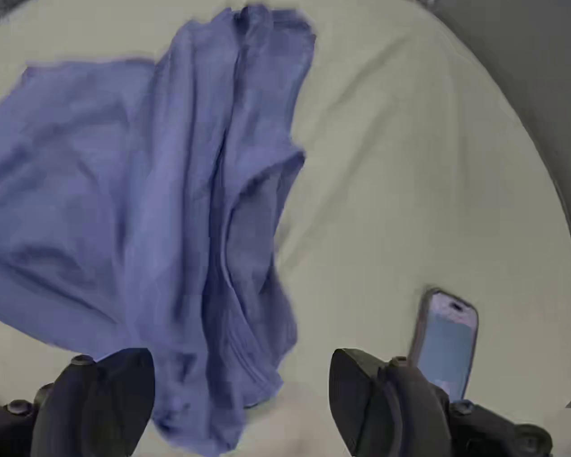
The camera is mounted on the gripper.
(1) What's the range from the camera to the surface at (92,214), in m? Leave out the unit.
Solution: 0.165
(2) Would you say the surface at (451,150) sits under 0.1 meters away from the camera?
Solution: No.
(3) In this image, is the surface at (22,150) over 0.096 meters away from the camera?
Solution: Yes.
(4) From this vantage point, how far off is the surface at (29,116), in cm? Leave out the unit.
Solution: 18.9
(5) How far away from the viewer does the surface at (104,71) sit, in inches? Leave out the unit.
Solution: 9.2
